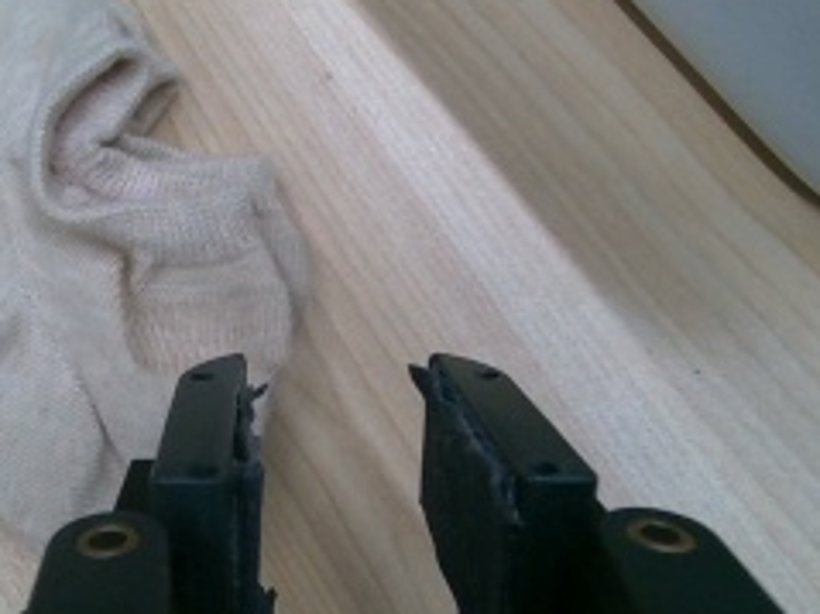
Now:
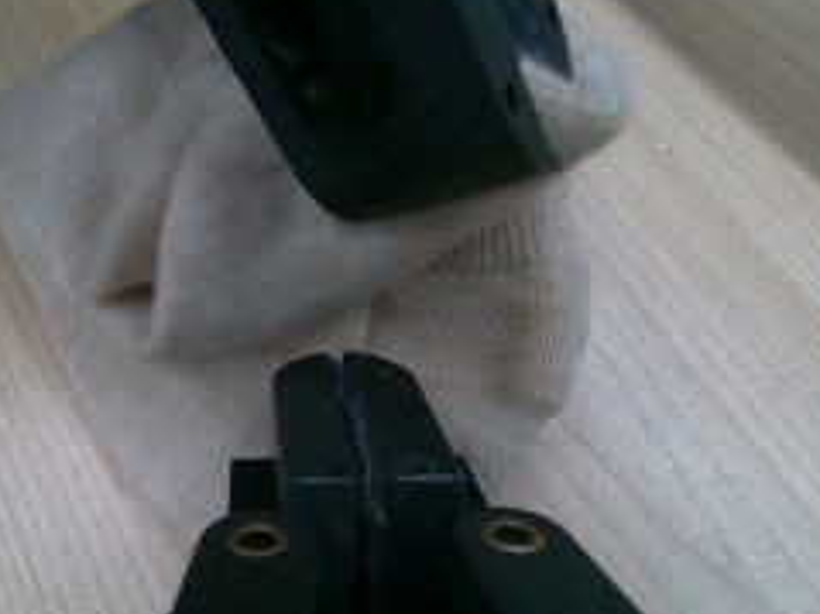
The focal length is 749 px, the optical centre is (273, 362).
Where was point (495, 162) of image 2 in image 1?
moved
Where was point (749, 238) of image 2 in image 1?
[384, 152]
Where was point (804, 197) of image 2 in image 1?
[429, 117]
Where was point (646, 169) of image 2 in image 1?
[312, 94]
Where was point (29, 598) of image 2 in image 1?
out of view
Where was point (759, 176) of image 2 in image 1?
[398, 100]
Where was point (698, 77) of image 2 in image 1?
[362, 12]
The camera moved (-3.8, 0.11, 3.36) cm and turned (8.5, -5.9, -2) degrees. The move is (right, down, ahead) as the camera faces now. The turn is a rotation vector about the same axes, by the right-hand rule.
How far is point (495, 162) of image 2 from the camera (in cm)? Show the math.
In image 1: it moved, so can't triangulate
Depth by eye ≈ 6.5 cm
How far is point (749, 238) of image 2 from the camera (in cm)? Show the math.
In image 1: (384, 152)
Lens distortion: small
Without the rotation = (384, 152) rotated by (-8.5, 5.9, 2) degrees = (465, 270)
Shift in x = 465 − 749 = -284 px
Pixels from centre = 465 − 273 = 192 px
Depth = (focal length × move right − pixels from centre × move ahead) ÷ shift = (749 × (-3.8) − 192 × 3.36) ÷ (-284) = (-2846.2 − 645.12) ÷ (-284) = -3491.32 ÷ (-284) = 12.3 cm
